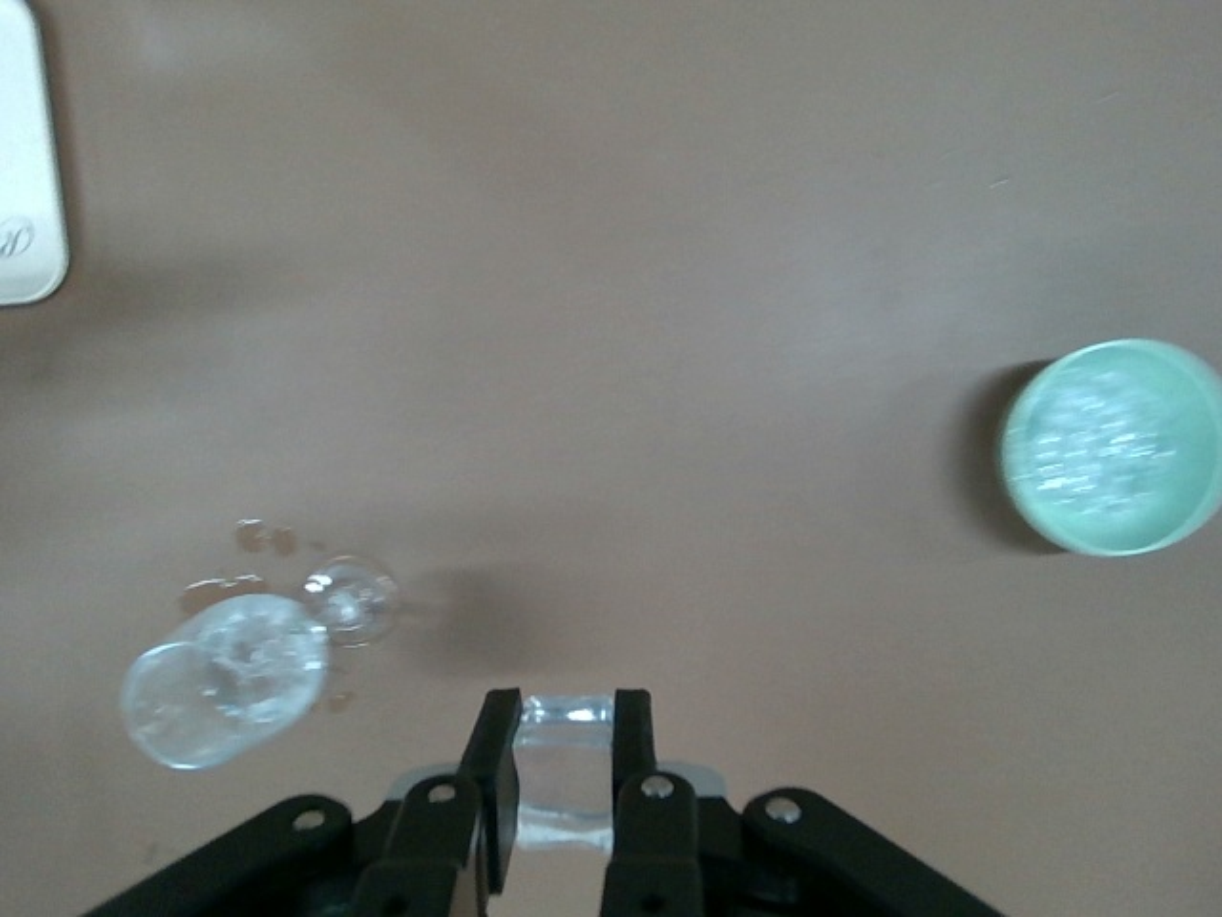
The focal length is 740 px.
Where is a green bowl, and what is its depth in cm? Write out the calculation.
Location: (1110, 459)
Edge pixels: (1110, 342), (1110, 554)
Size in the image = 554 - 342 = 212 px
True size ≈ 13.6 cm
Depth = focal length · true size / size in the image = 740 · 13.6 / 212 = 47.5 cm
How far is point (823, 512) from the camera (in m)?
0.53
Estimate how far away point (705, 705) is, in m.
0.54
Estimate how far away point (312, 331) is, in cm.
53.7
